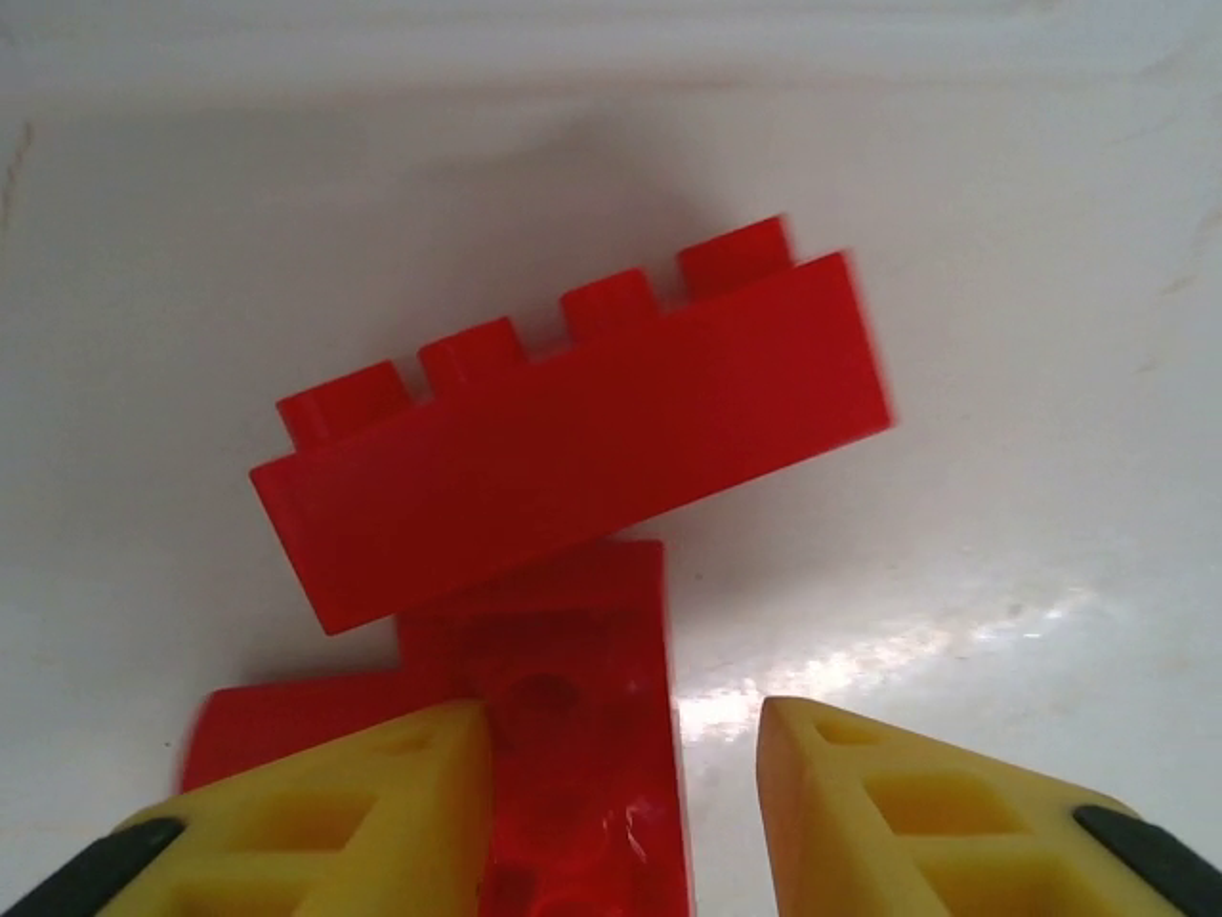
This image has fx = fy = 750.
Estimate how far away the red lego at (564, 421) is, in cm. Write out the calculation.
Real span ≈ 6.4 cm
Edge pixels: (277, 532), (858, 308)
Span in pixels = √((858 - 277)² + (532 - 308)²) = 623 px
Depth = focal length · real span / span in pixels = 750 · 6.4 / 623 = 7.7 cm
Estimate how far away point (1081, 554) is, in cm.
11.8
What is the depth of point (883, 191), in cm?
10.4
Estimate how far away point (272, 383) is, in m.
0.103
